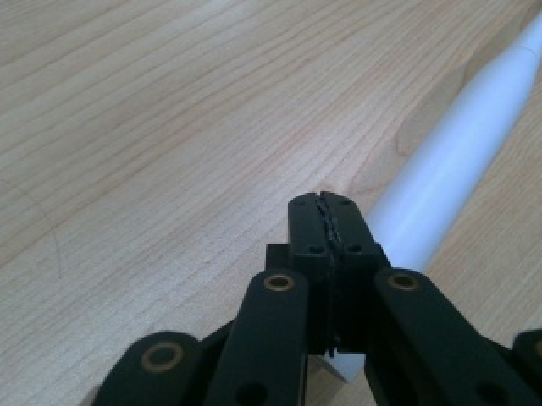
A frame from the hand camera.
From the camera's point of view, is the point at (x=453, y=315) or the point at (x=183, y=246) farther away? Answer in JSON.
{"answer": "point at (x=183, y=246)"}
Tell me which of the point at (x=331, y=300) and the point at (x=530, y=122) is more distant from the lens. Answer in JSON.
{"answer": "point at (x=530, y=122)"}
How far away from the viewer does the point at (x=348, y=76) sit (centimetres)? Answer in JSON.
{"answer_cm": 15.9}
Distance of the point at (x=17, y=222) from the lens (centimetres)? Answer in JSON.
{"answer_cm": 12.8}
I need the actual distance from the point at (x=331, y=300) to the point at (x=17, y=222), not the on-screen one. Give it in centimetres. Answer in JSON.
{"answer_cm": 11.3}
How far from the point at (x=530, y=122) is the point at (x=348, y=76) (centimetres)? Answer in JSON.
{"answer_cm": 8.3}
